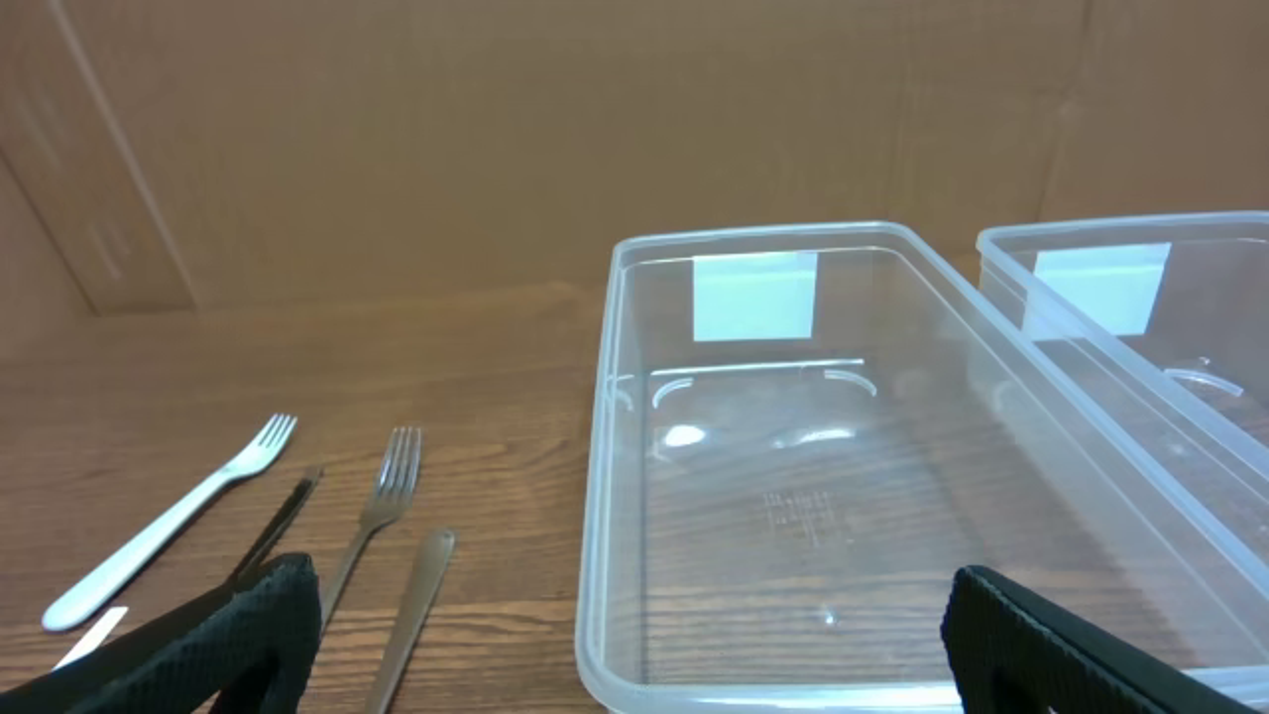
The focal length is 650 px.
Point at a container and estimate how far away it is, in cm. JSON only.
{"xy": [853, 445], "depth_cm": 37.7}
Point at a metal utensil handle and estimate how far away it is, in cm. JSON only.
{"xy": [439, 544], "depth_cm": 33.1}
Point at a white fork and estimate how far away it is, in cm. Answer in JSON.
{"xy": [121, 566], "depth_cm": 32.3}
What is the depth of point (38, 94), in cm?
52.2
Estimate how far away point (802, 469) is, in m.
0.363
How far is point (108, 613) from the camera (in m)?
0.306
